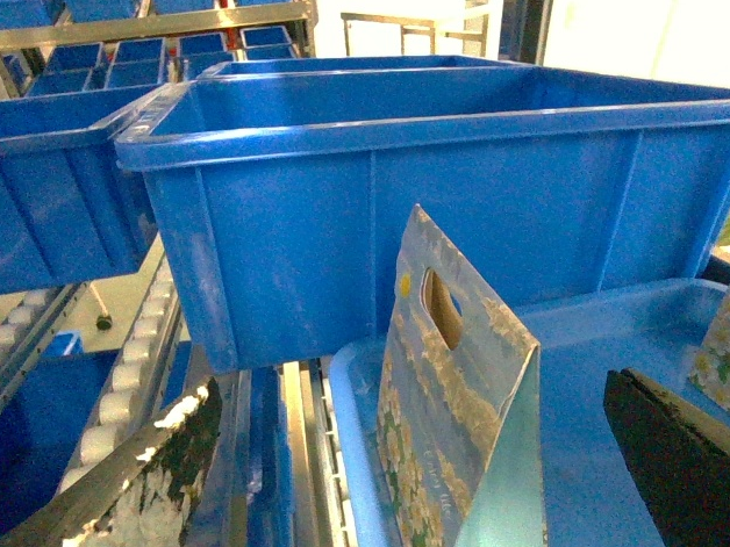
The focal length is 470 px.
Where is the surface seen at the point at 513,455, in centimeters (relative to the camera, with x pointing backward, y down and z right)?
(-15.5, 6.2, 5.0)

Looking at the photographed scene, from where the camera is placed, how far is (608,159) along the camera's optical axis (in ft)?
1.106

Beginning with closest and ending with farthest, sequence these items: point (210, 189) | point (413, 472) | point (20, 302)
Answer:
point (413, 472) < point (210, 189) < point (20, 302)

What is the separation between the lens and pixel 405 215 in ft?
1.033

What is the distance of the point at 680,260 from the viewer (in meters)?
0.405

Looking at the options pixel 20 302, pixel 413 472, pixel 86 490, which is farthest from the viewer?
pixel 20 302

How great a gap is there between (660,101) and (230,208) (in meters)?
0.412

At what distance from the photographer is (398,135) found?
0.922ft

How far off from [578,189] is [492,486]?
0.256 m

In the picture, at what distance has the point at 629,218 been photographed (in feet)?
1.209

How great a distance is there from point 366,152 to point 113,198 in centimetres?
35.9

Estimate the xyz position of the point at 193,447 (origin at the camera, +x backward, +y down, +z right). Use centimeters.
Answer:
(-8.6, 3.2, -3.2)

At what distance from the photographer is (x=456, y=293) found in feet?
0.610

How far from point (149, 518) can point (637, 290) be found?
412mm

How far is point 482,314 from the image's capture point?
6.55 inches

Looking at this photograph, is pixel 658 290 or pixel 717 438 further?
pixel 658 290

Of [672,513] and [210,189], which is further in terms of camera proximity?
[210,189]

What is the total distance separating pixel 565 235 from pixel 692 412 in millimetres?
303

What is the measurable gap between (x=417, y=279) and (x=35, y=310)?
1.586 ft

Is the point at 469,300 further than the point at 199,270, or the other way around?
the point at 199,270

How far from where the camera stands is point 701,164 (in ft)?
1.189

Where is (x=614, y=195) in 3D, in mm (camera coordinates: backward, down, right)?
(-354, -60, 191)

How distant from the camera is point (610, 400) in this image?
0.331ft
